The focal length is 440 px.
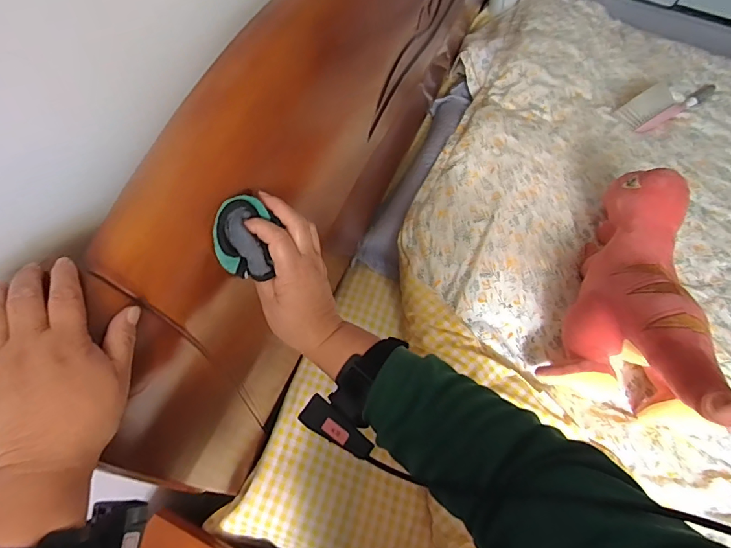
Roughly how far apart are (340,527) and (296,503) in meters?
0.079

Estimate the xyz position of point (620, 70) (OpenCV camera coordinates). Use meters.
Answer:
(0.726, -0.580, 1.301)

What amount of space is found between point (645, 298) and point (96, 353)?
783 millimetres

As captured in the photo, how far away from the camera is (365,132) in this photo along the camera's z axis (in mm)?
637

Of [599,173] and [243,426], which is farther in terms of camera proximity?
[599,173]

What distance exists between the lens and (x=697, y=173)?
1137 mm

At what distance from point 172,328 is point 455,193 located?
0.736 metres

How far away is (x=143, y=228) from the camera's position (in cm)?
33.8

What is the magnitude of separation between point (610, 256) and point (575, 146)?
0.340 meters

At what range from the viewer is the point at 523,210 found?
0.988m

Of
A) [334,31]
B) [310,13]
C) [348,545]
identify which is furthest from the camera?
[348,545]

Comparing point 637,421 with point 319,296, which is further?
point 637,421

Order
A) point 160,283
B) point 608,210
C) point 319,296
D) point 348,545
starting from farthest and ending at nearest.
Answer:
point 608,210 → point 348,545 → point 319,296 → point 160,283

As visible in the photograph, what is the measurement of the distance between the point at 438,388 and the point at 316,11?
41.6 centimetres

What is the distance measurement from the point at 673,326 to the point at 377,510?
1.787ft

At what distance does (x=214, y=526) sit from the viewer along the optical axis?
2.379 ft

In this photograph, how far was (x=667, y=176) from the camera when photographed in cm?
84.4

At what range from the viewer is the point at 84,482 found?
0.842 feet

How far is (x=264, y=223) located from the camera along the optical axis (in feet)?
1.240

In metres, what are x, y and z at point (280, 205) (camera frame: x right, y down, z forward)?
(-0.077, -0.062, 0.395)

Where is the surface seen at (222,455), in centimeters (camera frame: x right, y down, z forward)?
(-23.5, 29.7, 71.2)

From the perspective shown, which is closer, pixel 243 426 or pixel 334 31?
pixel 334 31

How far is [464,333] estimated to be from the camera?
837 mm
